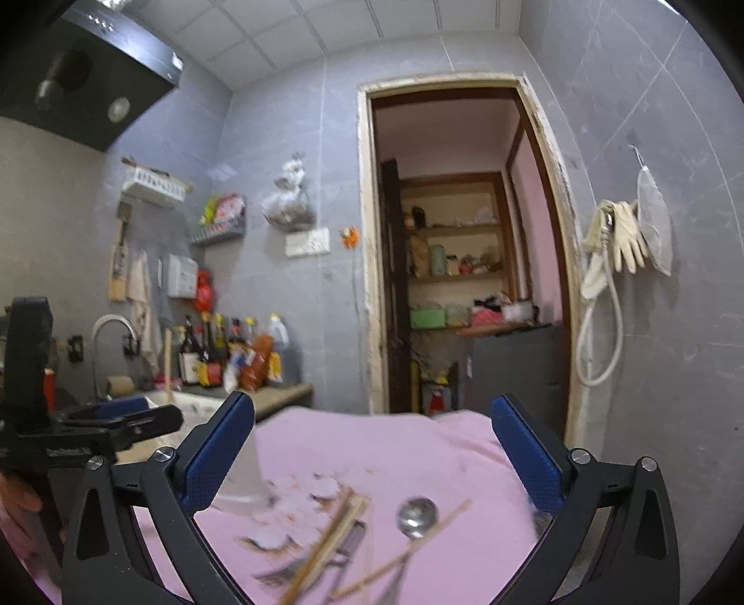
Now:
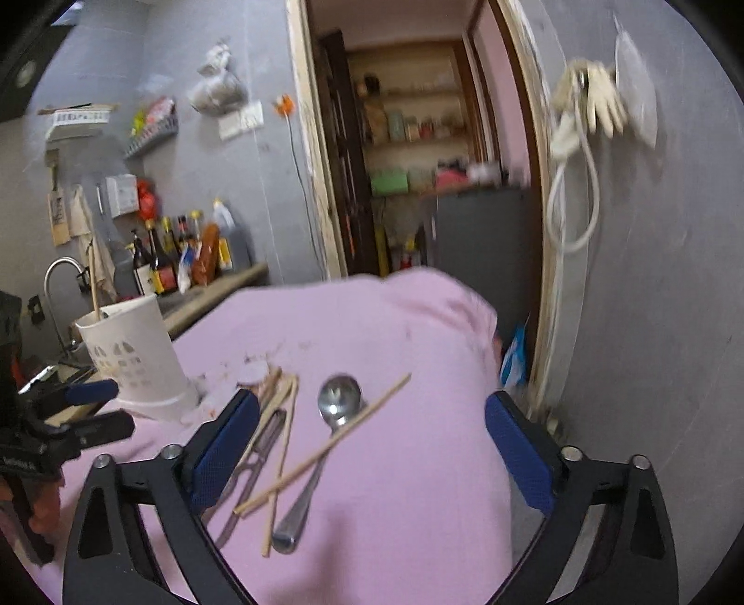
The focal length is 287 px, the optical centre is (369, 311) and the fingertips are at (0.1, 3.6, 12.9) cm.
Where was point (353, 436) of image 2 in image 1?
[431, 544]
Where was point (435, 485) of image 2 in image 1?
[499, 574]
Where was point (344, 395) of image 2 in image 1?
[424, 513]
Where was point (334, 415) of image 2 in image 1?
[414, 528]
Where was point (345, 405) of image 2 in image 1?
[424, 521]
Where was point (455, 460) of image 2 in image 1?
[513, 557]
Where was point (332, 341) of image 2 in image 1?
[396, 469]
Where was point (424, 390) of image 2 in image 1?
[484, 512]
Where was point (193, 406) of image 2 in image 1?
[266, 508]
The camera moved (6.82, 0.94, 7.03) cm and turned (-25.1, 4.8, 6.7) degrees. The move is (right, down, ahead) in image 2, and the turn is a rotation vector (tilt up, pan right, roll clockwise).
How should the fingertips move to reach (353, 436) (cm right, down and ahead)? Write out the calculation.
In image 1: (431, 544)
Lens distortion: too large to triangulate
Depth by eye ~ 20.9 cm
Right of the camera ~ -1.2 cm
Down from the camera ~ 9.8 cm
From the fingertips = (right, down, depth) - fingertips = (-1.2, 9.8, 20.9) - (0.1, 3.6, 12.9) = (-1.3, 6.2, 8.0) cm
Between the fingers? no
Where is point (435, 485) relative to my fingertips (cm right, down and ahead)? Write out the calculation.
In image 1: (499, 574)
Lens distortion: too large to triangulate
Depth by eye ~ 15.5 cm
Right of the camera ~ 4.2 cm
Down from the camera ~ 11.1 cm
From the fingertips = (right, down, depth) - fingertips = (4.2, 11.1, 15.5) - (0.1, 3.6, 12.9) = (4.1, 7.5, 2.6) cm
Between the fingers? no
